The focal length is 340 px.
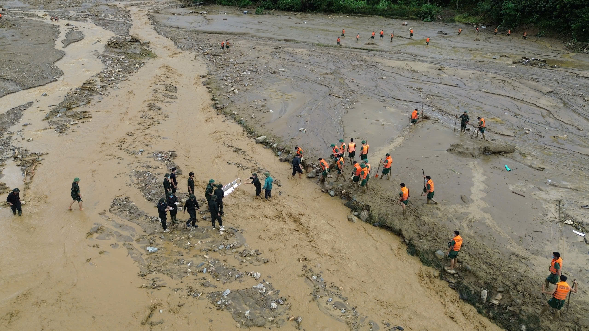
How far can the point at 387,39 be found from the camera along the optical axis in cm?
3098

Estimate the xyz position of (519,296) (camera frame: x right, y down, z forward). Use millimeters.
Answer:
(5576, 3248, 8484)

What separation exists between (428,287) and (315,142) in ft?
26.6

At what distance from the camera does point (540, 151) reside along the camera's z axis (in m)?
14.6

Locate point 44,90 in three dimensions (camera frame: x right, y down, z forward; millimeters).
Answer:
(-13907, -4179, 19078)

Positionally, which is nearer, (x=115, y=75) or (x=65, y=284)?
(x=65, y=284)

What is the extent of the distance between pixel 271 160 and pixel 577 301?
10.7 m

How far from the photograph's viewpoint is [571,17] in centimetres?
2856

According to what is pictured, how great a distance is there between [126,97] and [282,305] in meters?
15.9

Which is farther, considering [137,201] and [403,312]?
[137,201]

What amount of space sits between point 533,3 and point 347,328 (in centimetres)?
3625

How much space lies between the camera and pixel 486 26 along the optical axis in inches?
1384

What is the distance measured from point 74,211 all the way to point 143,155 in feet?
12.2

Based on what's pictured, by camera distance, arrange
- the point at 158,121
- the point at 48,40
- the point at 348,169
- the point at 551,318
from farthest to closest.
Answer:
1. the point at 48,40
2. the point at 158,121
3. the point at 348,169
4. the point at 551,318

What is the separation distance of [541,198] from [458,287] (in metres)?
5.20

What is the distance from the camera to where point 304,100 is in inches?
752

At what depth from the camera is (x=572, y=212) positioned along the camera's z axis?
10.9 m

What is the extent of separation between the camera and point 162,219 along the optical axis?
10047 millimetres

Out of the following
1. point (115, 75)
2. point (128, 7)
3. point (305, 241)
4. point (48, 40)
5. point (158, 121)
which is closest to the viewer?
point (305, 241)

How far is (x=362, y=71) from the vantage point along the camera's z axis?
23266mm

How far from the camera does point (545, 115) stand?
57.6 feet

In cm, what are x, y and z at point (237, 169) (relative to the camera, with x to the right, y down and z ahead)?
(-231, 17, 1380)

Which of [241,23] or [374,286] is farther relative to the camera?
[241,23]
